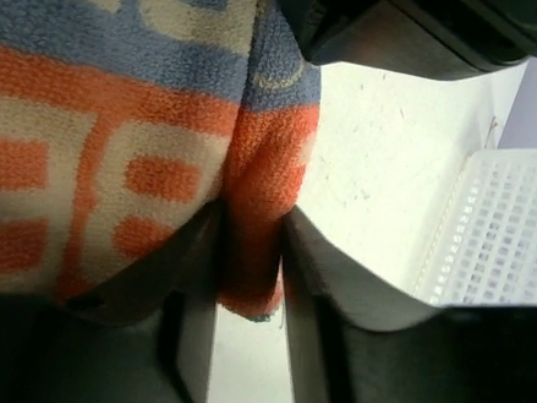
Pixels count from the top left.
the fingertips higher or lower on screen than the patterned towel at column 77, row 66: Lower.
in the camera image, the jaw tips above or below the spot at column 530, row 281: Above.
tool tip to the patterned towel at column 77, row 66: 7.4 cm.
